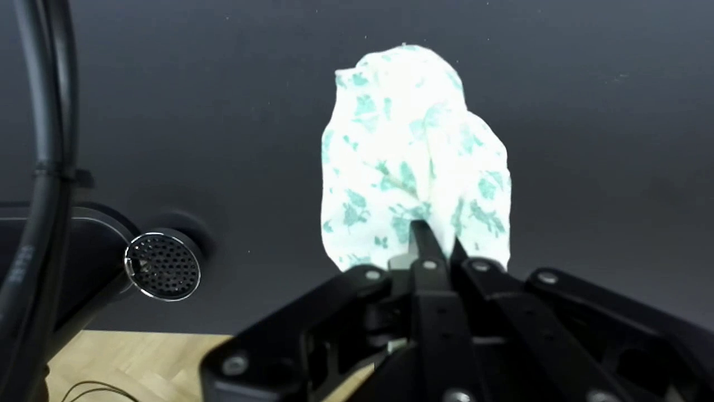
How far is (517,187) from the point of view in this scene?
45.3 centimetres

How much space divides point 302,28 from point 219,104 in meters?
0.12

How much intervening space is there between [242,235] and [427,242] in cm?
38.2

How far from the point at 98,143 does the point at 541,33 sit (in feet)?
1.58

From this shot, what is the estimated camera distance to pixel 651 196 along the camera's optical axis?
44.9 centimetres

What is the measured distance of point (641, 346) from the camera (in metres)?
0.10

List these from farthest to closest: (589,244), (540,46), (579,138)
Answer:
(589,244), (579,138), (540,46)

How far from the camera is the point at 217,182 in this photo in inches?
18.42

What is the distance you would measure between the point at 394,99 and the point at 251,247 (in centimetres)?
36.6

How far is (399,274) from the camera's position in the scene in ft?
0.43

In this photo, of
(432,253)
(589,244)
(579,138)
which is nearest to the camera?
(432,253)

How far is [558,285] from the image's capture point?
0.12 meters

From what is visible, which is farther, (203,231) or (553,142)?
(203,231)

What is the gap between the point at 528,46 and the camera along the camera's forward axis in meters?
0.40

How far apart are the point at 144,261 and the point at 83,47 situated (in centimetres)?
23.8

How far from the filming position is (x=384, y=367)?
89mm

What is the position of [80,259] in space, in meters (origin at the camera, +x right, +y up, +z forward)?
(-0.306, -0.062, 0.450)

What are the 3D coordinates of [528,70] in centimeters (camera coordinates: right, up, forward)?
(16.9, 13.2, 40.8)

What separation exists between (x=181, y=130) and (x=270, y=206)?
0.413ft

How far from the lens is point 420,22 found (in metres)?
0.40

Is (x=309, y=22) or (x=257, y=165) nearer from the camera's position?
(x=309, y=22)

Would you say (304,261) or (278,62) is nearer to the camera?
(278,62)

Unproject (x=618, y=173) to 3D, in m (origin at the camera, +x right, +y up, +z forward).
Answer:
(0.279, 0.032, 0.442)
